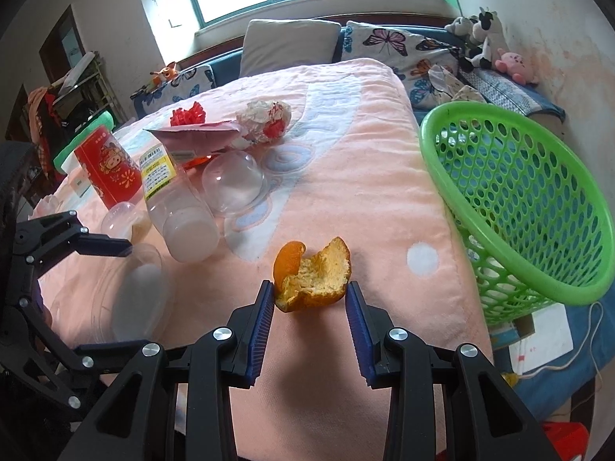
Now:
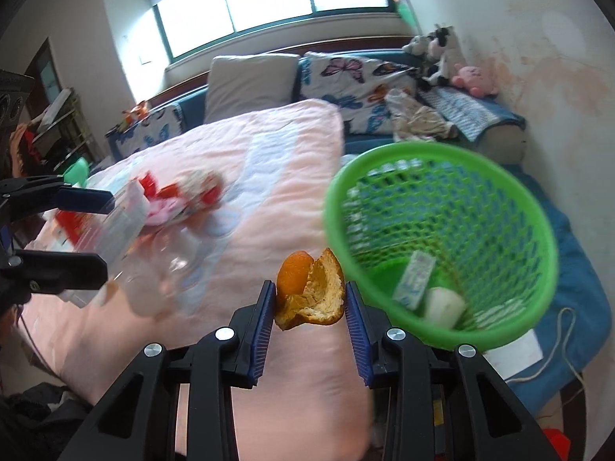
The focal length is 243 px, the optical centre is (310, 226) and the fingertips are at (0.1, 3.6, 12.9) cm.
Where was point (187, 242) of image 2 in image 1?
[249, 174]
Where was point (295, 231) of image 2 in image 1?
[387, 167]
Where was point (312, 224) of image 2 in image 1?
[408, 162]
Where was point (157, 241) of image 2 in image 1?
[210, 171]
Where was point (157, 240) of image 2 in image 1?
[208, 172]
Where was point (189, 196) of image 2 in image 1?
[251, 124]
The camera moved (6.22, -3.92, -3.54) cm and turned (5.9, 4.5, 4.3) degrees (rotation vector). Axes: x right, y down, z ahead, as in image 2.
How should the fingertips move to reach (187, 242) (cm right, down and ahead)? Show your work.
Same point in image 1: (249, 174)
Lens distortion: too large to triangulate
Estimated depth ≈ 24.4 cm
Right of the camera ≈ -13.6 cm
Down from the camera ≈ 1.8 cm
Offset = (right, down, depth) − fingertips = (-13.6, 1.8, 24.4) − (0.1, 3.6, 12.9) = (-13.7, -1.8, 11.5) cm
Between the fingers? no
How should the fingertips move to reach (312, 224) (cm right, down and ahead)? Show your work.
Same point in image 1: (408, 162)
Lens distortion: too large to triangulate
Estimated depth ≈ 24.2 cm
Right of the camera = (x − centre x) × depth ÷ focal length = (312 − 310) × 24.2 ÷ 243 = 0.2 cm
Down from the camera = (y − centre y) × depth ÷ focal length = (224 − 226) × 24.2 ÷ 243 = -0.2 cm
Offset = (right, down, depth) − fingertips = (0.2, -0.2, 24.2) − (0.1, 3.6, 12.9) = (0.1, -3.8, 11.3) cm
Between the fingers? no
